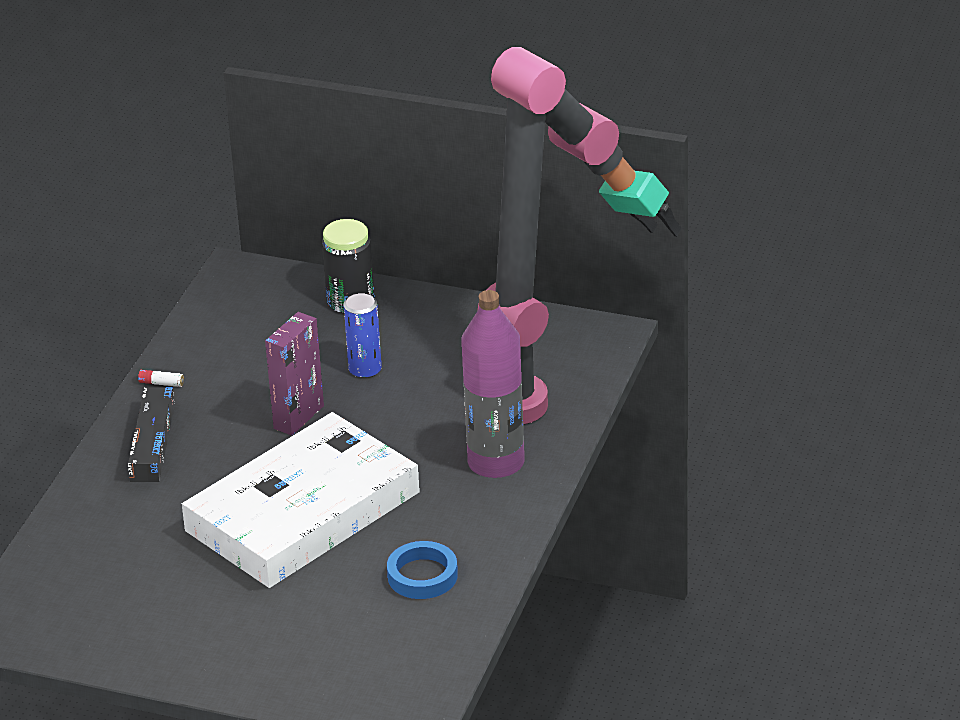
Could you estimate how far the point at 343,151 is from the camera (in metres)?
5.43

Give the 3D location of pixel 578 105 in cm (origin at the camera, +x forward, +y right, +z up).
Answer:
(489.7, 14.9, 38.5)

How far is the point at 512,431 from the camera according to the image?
4.91 meters

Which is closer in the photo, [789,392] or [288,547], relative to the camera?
[288,547]

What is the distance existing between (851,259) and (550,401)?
64.94 inches

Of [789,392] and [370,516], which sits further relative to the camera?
[789,392]

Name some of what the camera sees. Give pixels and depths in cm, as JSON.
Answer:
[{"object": "box", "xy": [151, 435], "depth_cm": 501.1}, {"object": "bottle", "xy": [493, 391], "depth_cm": 485.3}]

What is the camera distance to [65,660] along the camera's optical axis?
4656mm

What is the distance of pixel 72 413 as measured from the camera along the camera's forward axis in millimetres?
6281

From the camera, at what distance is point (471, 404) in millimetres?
4886

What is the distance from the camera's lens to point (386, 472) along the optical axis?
16.028 feet

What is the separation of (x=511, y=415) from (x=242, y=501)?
42.5 centimetres

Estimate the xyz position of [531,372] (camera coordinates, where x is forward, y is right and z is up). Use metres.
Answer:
(5.034, 0.080, -0.019)

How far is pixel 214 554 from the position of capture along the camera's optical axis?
483.2 centimetres

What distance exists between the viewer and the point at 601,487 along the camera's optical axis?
5.68m

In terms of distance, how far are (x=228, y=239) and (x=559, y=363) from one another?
1.71 metres

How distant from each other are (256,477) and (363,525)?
179 millimetres

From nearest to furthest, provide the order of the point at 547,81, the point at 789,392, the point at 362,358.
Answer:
the point at 547,81, the point at 362,358, the point at 789,392
